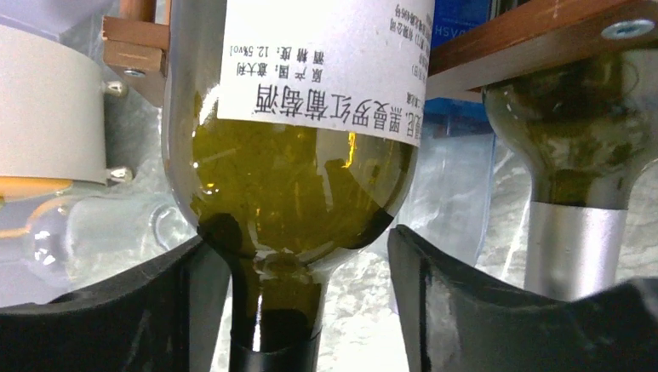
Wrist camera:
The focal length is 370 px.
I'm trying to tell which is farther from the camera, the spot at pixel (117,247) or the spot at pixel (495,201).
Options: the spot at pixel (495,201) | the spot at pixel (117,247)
the spot at pixel (117,247)
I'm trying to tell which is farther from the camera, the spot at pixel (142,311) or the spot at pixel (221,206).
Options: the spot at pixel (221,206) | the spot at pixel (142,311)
the spot at pixel (221,206)
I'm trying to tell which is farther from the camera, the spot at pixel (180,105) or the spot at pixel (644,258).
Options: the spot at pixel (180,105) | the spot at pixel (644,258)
the spot at pixel (644,258)
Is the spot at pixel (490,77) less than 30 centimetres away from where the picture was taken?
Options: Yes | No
Yes
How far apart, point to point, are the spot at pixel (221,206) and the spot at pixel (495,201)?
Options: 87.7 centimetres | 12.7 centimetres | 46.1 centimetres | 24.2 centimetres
24.2 centimetres
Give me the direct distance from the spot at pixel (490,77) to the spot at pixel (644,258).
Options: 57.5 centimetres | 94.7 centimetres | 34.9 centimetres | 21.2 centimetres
21.2 centimetres
